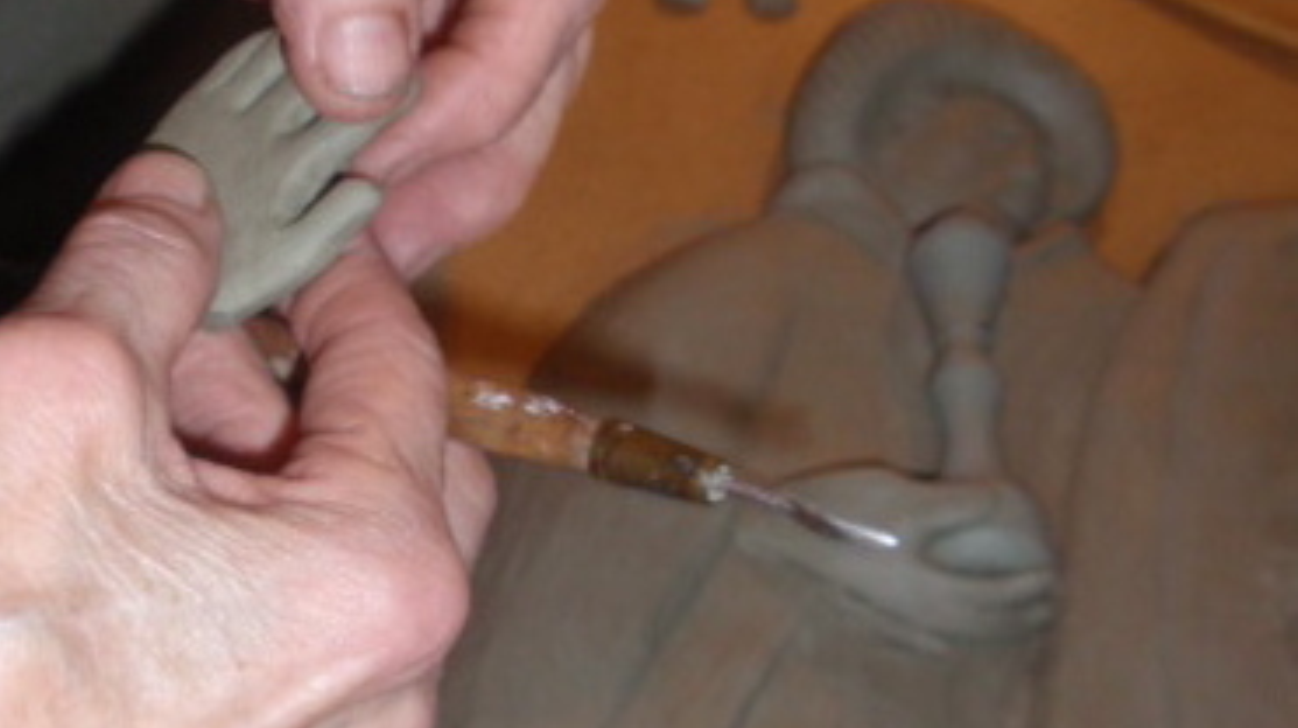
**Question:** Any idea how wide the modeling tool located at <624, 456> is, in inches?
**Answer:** I'd put it at 0.4 inches.

